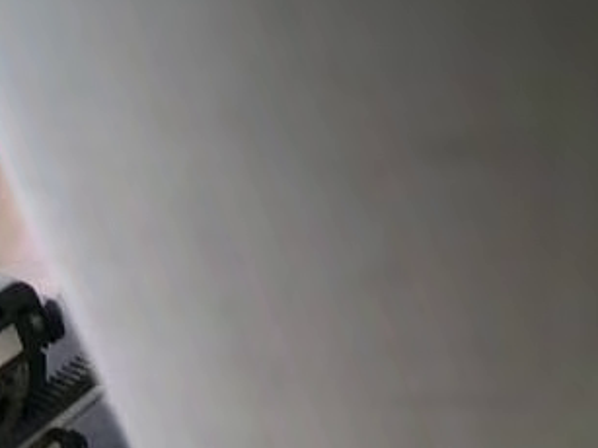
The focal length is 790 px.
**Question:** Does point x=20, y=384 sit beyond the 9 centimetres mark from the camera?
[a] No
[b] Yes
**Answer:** [b]

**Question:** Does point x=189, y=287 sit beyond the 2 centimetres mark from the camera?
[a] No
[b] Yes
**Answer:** [b]

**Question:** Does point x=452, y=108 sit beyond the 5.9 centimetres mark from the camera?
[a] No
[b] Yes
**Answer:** [a]

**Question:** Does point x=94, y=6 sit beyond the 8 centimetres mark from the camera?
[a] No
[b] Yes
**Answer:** [a]

